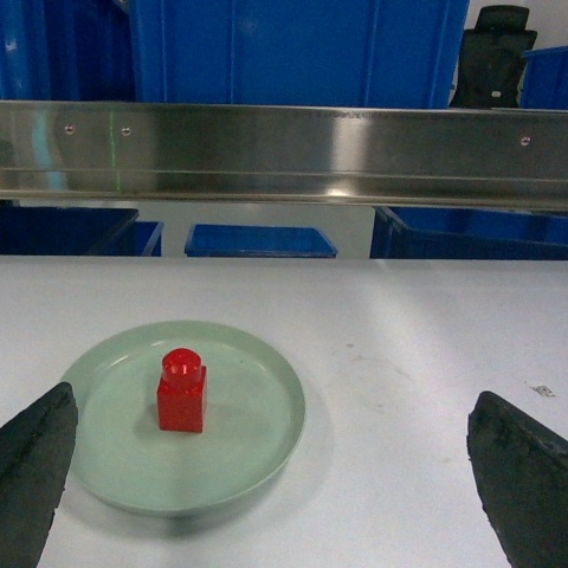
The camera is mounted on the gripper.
[request] How far is the red block from where the picture was taken, in mm? Format: JSON
[reply] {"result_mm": 316}
[request] width of the red block, in mm? Format: JSON
[reply] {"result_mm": 32}
